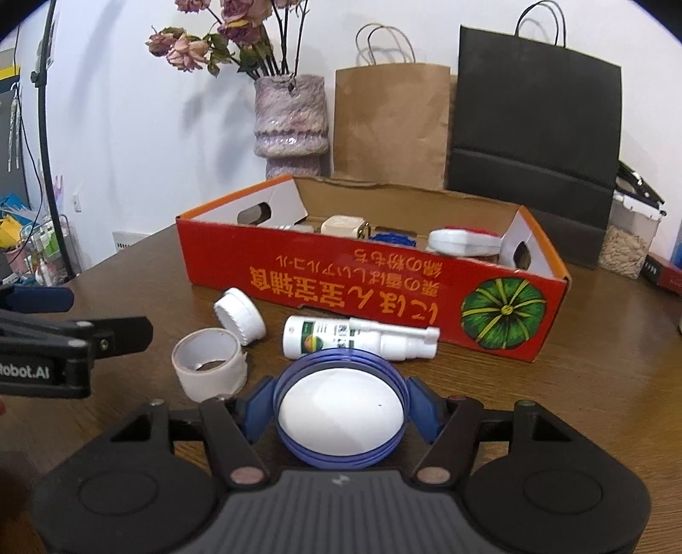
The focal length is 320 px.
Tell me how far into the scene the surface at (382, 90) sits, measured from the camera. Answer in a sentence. Along the camera's viewing axis, the surface at (382, 90) is 16.5 inches out.
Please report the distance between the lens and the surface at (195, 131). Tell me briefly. The surface at (195, 131) sits 25.5 inches from the camera.
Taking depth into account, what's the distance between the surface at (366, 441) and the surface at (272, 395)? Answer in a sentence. The surface at (366, 441) and the surface at (272, 395) are 1.7 inches apart.
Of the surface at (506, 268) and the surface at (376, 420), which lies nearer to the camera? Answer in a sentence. Comparing the surface at (506, 268) with the surface at (376, 420), the nearer to the camera is the surface at (376, 420).
